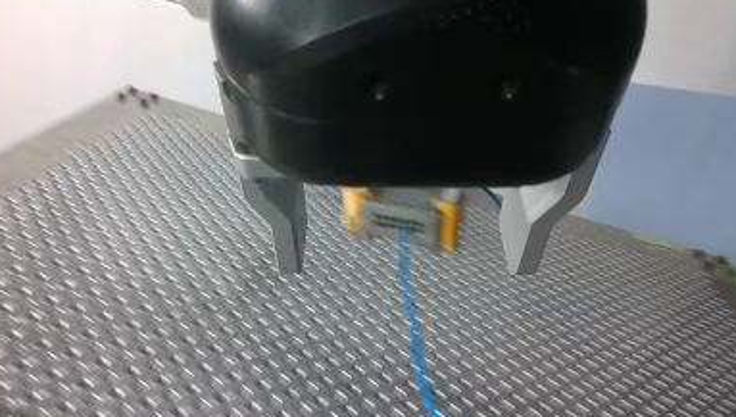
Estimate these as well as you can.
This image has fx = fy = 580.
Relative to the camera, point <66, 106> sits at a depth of 1356 millimetres.
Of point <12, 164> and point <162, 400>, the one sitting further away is point <12, 164>.
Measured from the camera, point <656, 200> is 1067 millimetres away.
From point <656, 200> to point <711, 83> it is 240 millimetres.
